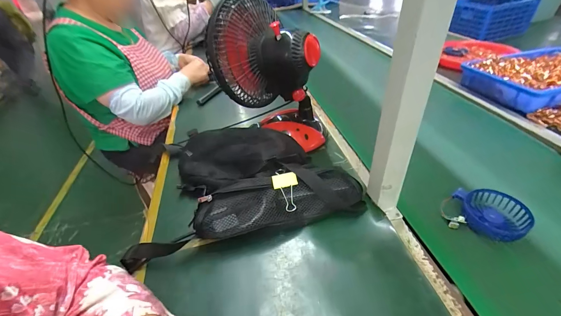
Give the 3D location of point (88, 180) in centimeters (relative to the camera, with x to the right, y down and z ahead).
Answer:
(-131.2, 15.6, 181.7)

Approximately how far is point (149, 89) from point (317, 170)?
2.085 feet

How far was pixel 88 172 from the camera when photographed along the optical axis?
1.814m

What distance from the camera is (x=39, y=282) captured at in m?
0.245

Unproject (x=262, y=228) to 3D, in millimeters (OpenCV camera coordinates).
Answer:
(-29, 113, 424)

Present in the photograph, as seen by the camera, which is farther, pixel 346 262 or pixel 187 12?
pixel 187 12

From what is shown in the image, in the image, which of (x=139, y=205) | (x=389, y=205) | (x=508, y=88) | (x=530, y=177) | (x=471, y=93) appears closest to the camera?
(x=389, y=205)

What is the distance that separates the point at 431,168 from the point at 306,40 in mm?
386

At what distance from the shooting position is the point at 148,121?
0.801 metres

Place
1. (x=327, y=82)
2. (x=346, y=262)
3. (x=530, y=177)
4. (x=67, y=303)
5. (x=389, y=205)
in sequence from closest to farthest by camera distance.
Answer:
(x=67, y=303) → (x=346, y=262) → (x=389, y=205) → (x=530, y=177) → (x=327, y=82)

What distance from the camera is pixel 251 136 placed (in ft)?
1.793

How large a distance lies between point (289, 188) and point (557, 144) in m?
0.589

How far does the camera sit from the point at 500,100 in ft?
2.252

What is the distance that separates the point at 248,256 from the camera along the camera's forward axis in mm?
417

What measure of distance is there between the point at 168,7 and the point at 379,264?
145.4 centimetres

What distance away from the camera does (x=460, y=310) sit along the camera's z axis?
1.085ft

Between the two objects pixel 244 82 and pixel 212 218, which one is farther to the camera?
pixel 244 82

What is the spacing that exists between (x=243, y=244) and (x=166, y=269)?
4.84 inches

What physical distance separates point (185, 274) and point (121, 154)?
0.678 metres

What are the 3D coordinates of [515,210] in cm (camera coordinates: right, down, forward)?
(37.1, 8.2, 42.0)

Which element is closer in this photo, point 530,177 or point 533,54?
point 530,177

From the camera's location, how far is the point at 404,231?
1.377 feet

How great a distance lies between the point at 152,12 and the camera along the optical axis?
133.6 centimetres
